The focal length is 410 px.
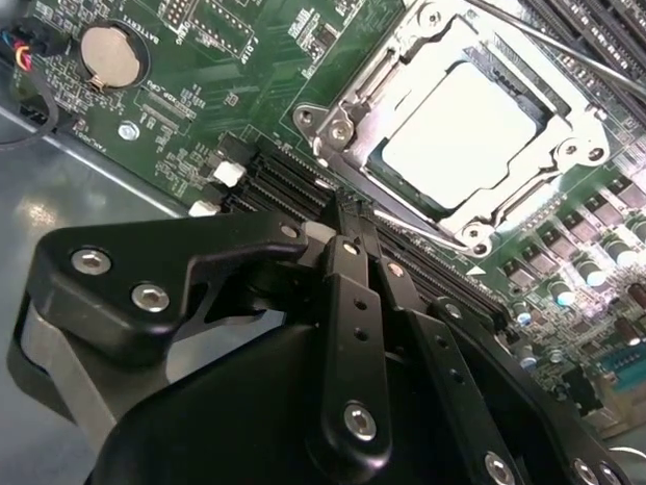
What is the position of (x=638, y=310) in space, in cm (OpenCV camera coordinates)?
(14.9, 3.2, 19.4)

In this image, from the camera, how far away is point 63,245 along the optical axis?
0.071 meters

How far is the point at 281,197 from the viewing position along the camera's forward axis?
0.168 meters

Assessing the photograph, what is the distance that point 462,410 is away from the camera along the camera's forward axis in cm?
7.4

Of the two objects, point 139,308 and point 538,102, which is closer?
point 139,308

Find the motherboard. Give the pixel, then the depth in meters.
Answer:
[227,88], 0.148 meters

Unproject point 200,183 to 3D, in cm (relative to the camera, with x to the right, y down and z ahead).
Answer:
(-5.1, -2.4, 17.0)

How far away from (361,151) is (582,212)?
95 mm

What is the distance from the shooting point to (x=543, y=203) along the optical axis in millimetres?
166

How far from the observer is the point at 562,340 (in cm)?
20.9

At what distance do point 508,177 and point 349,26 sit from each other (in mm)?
79

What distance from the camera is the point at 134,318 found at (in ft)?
0.214

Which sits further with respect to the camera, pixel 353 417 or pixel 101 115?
pixel 101 115

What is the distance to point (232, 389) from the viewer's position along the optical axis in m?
0.066

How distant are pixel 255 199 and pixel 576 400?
0.192 metres

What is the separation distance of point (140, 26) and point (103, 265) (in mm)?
105

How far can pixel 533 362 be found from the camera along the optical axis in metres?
0.208

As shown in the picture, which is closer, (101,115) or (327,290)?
(327,290)
